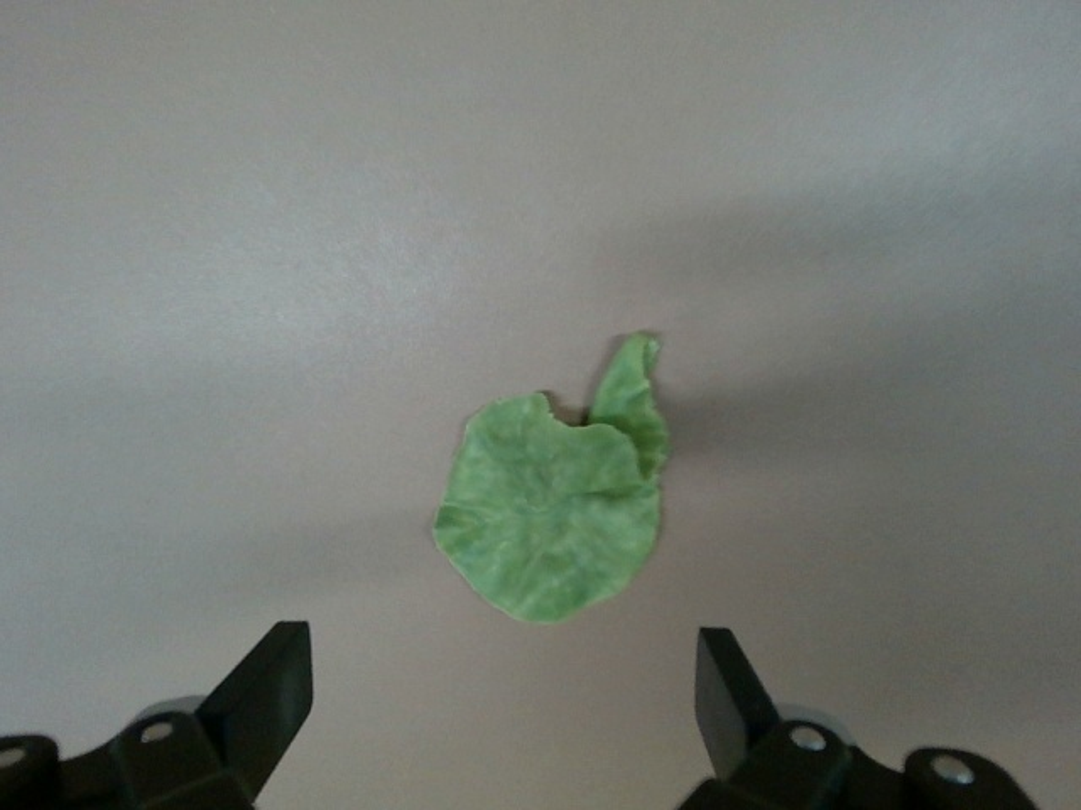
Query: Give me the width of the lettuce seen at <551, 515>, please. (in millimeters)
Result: 123
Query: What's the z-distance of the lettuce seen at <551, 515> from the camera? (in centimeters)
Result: 31.9
